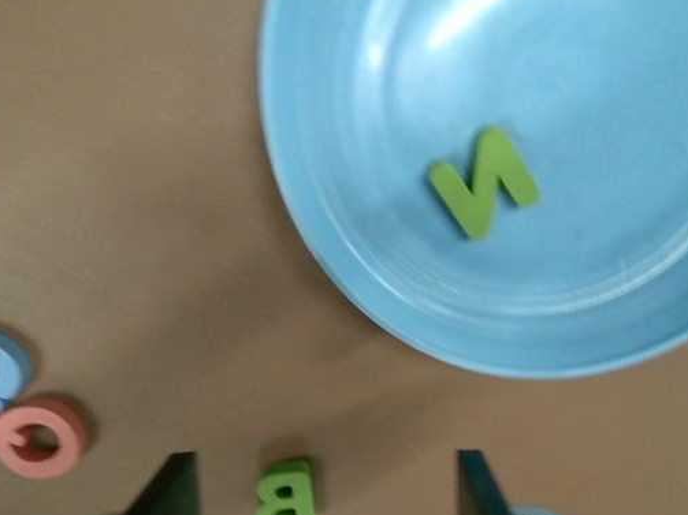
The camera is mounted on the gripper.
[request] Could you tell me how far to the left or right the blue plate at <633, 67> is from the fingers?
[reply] The off-center distance of the blue plate at <633, 67> from the gripper centerline is 10.6 cm to the right.
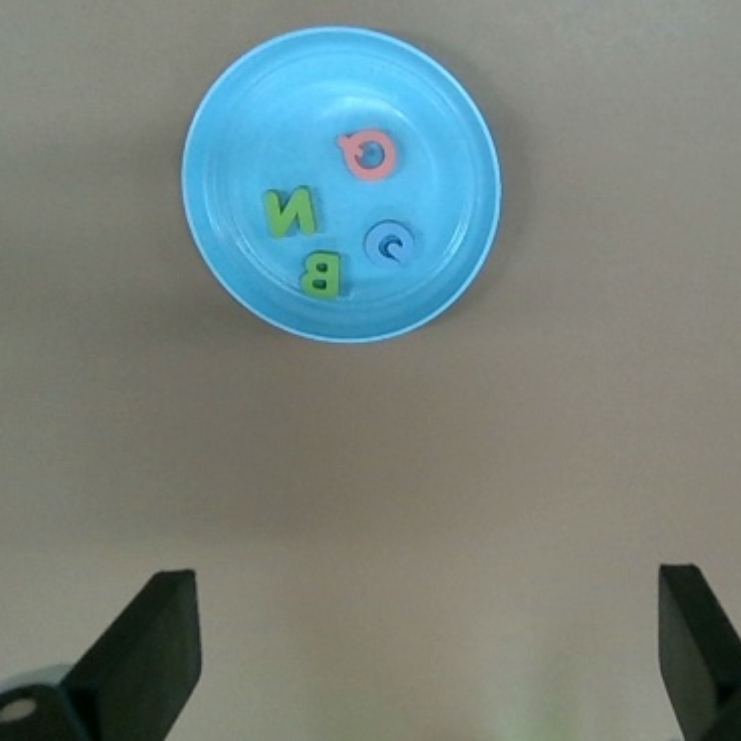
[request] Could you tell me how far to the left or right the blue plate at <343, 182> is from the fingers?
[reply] The off-center distance of the blue plate at <343, 182> from the gripper centerline is 7.4 cm to the left.
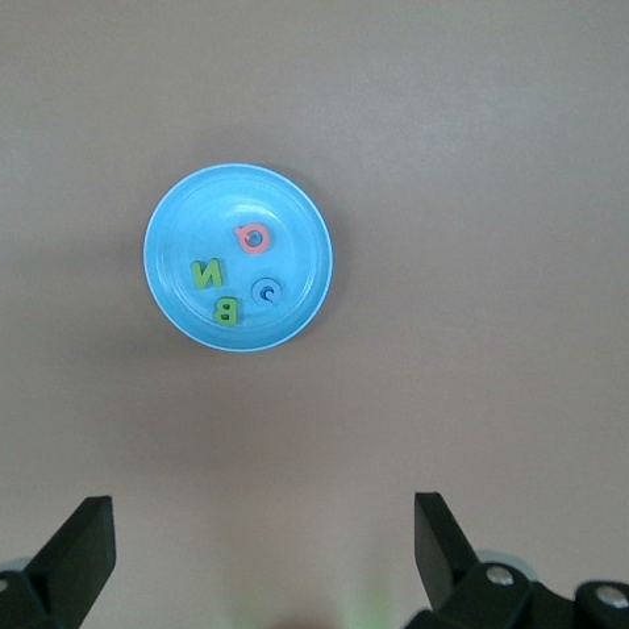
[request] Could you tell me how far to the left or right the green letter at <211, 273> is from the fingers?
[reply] The off-center distance of the green letter at <211, 273> from the gripper centerline is 7.9 cm to the left.
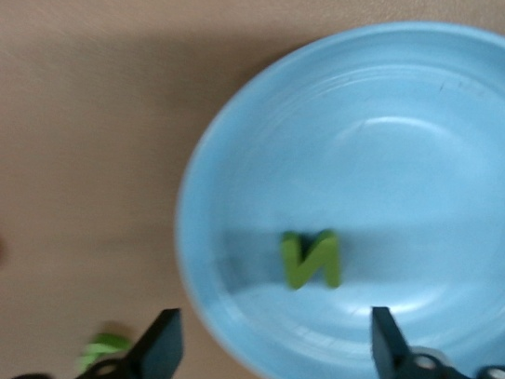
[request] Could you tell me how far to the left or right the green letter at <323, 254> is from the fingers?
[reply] The off-center distance of the green letter at <323, 254> from the gripper centerline is 2.3 cm to the right.
